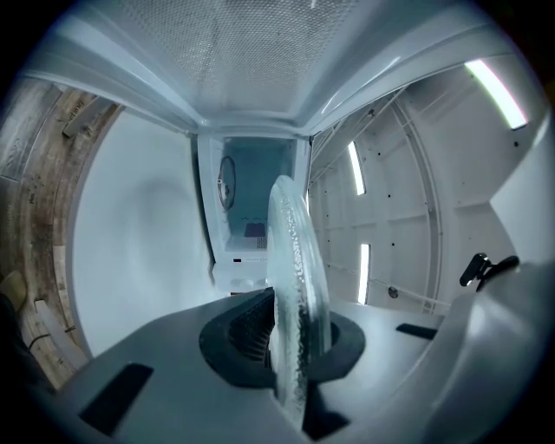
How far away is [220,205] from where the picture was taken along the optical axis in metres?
0.332

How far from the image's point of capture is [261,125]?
18.2cm

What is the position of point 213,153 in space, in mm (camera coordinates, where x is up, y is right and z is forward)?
(147, -137, 241)

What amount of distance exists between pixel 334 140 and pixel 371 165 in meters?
1.323

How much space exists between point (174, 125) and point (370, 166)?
3774 millimetres

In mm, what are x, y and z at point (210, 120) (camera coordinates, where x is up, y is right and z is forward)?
(159, -106, 159)

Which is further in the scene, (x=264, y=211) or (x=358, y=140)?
(x=358, y=140)

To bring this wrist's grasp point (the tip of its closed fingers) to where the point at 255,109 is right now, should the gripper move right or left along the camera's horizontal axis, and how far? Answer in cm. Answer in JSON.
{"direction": "left", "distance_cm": 4.1}

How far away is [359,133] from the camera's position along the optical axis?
2388mm

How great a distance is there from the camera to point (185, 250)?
9.01 inches

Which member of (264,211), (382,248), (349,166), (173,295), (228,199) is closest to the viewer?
(173,295)

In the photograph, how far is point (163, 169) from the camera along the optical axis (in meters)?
0.155

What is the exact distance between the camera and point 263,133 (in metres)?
0.222

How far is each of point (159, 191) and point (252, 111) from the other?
182mm

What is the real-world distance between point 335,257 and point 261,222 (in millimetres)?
4387

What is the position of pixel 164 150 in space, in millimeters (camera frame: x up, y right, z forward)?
(112, -176, 149)

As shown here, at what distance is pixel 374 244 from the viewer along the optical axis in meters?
2.690

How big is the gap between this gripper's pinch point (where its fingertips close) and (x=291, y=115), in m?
0.222

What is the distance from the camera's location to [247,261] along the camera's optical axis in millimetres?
353

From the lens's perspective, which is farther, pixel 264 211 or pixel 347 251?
pixel 347 251

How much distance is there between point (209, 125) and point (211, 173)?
99 mm

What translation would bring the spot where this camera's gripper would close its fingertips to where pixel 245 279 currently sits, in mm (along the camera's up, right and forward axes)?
(-105, -98, 229)

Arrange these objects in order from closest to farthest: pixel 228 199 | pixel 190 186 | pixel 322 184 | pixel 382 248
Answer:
pixel 190 186
pixel 228 199
pixel 382 248
pixel 322 184

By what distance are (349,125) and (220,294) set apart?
3.975 metres

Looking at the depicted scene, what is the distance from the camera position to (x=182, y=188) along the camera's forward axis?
215 mm

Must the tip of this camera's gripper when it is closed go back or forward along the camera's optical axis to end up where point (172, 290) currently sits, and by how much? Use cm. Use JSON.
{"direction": "forward", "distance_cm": 6.4}

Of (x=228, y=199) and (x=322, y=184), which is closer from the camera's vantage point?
(x=228, y=199)
